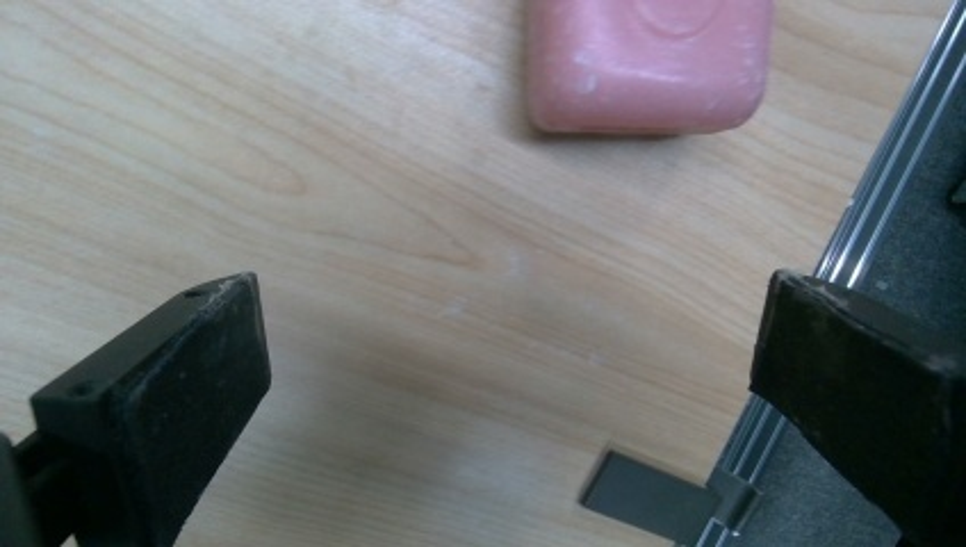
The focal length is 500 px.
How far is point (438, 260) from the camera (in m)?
0.136
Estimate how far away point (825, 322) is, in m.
0.073
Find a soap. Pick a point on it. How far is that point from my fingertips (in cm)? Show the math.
Where the fingertips would meet: at (521, 302), depth ≈ 11.2 cm
Soap: at (648, 62), depth ≈ 10.5 cm
Ahead = object depth − fingertip depth = 10.5 − 11.2 = -0.7 cm
Right of the fingertips ≈ 2.6 cm
Down from the fingertips ≈ -5.1 cm
Total distance = √(ahead² + right² + down²) = √((-0.7)² + 2.6² + (-5.1)²) = 5.8 cm
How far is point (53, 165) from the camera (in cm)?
11.9
